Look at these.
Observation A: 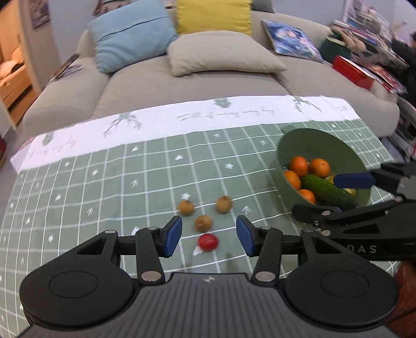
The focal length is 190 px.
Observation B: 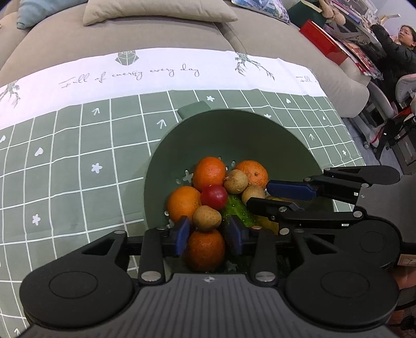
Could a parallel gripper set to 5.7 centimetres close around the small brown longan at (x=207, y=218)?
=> yes
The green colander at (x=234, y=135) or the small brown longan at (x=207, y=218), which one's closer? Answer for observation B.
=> the small brown longan
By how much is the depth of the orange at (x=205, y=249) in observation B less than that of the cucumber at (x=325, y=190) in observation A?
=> 10.0 centimetres
